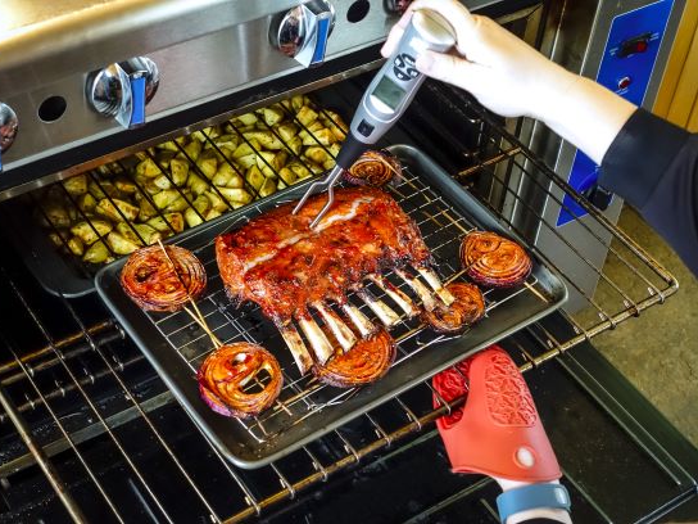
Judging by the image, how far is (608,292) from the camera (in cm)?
299

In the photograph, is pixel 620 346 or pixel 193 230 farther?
pixel 620 346

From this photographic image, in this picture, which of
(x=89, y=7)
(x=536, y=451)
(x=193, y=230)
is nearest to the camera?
(x=89, y=7)

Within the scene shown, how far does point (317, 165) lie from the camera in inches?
79.0

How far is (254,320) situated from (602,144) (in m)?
0.62

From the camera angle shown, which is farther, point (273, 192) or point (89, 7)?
point (273, 192)

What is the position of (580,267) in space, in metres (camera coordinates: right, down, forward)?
(0.64, 0.02, 2.58)

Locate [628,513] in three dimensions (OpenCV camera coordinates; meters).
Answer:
(0.48, 0.43, 1.61)

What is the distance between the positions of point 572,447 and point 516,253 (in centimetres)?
38

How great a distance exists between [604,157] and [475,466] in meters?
0.47

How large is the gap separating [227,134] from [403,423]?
0.75m

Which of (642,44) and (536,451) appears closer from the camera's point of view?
(536,451)

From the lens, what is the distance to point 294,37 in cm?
138

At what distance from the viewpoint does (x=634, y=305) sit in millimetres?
1477

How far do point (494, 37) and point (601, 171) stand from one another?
0.77 feet

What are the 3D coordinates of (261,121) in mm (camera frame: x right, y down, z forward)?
(-192, -307, 2042)

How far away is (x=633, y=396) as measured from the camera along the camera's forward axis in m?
1.76

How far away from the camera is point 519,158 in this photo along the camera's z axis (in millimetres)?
2158

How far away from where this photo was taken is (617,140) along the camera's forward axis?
1265 mm

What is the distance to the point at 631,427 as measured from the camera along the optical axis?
1714 mm

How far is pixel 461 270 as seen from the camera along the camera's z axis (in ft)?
5.30

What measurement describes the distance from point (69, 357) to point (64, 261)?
0.85 feet

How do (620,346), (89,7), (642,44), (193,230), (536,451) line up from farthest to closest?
(620,346), (642,44), (193,230), (536,451), (89,7)
